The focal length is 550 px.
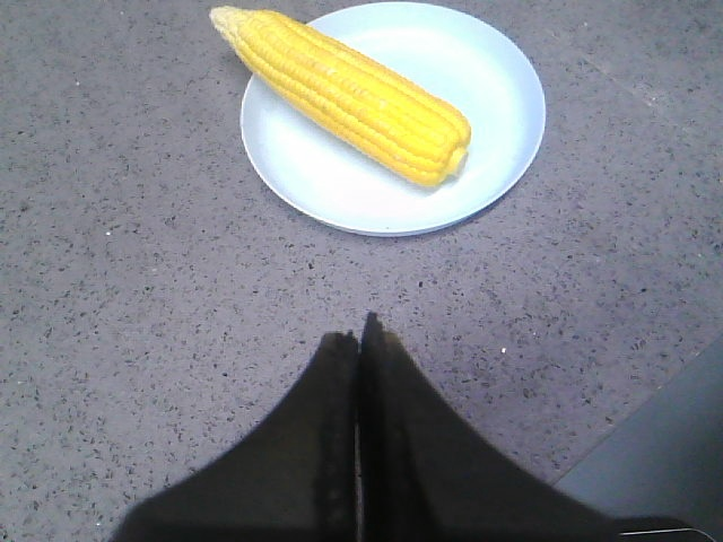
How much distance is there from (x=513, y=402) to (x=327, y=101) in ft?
0.612

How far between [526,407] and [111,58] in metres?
0.364

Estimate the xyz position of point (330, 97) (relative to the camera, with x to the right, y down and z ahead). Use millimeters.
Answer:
(-18, -82, 308)

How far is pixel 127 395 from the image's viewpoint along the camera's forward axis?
27.9 cm

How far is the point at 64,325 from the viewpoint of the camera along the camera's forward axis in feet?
0.985

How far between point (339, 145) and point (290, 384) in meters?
0.151

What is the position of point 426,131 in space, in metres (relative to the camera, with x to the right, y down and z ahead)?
(0.034, -0.060, 0.292)

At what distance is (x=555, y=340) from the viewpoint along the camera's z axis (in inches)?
11.04

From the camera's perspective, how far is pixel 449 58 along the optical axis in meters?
0.376

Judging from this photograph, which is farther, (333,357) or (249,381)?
(249,381)

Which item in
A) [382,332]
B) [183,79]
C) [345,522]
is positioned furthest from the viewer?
[183,79]

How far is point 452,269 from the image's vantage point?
0.994 ft

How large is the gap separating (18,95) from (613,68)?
16.03 inches

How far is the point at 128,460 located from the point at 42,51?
31.3 centimetres

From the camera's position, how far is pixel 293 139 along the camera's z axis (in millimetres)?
352

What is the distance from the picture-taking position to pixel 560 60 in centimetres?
37.6

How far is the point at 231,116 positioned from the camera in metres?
0.369

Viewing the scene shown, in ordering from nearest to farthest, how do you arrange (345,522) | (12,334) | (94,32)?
(345,522), (12,334), (94,32)

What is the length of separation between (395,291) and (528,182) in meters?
0.106

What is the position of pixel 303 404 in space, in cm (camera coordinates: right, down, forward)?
(-0.9, 2.5, 8.8)

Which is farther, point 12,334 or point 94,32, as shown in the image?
point 94,32

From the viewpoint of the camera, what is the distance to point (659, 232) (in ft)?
1.007

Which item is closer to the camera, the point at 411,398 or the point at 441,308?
the point at 411,398
